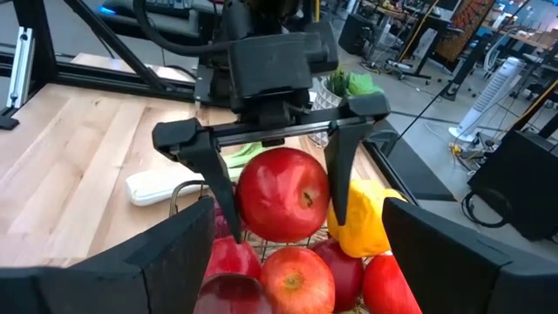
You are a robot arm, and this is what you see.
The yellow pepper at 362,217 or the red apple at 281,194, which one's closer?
The red apple sits closer.
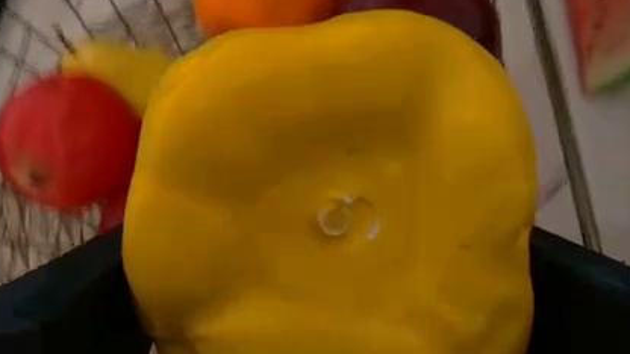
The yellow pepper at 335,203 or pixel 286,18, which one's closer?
The yellow pepper at 335,203 sits closer.
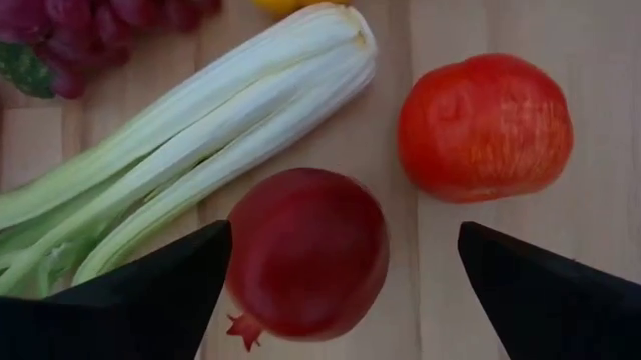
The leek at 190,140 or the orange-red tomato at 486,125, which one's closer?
The orange-red tomato sits closer.
